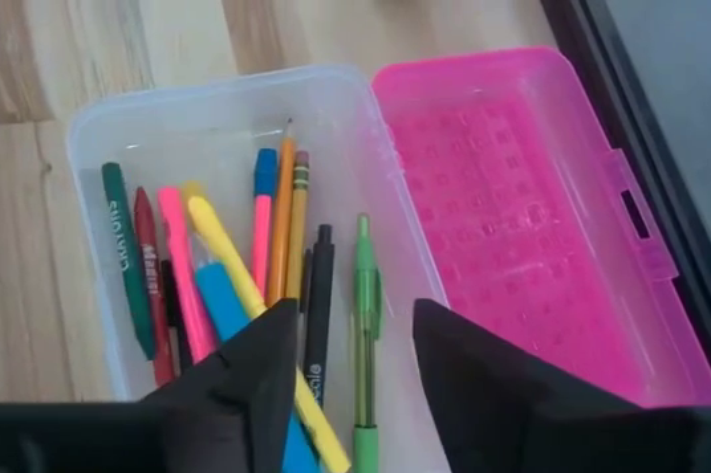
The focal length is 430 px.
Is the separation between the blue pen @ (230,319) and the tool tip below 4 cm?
No.
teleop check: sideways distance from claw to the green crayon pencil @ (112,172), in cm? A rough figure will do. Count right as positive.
-10
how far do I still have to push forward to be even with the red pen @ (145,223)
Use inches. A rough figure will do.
3
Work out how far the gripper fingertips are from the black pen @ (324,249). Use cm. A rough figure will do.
9
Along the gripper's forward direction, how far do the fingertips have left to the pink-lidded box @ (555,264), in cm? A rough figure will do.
13
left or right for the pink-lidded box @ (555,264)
right
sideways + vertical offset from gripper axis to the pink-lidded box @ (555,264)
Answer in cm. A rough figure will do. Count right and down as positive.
13, 4
